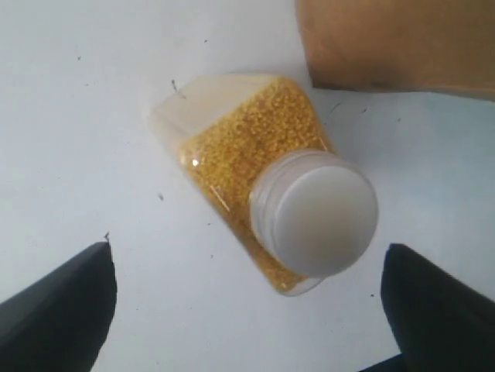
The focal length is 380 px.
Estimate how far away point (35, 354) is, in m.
0.076
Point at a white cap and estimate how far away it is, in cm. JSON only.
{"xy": [315, 205], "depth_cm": 12.1}
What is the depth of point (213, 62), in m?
0.258
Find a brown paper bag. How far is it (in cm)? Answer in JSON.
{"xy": [382, 46], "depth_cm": 17.6}
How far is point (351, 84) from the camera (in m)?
0.245
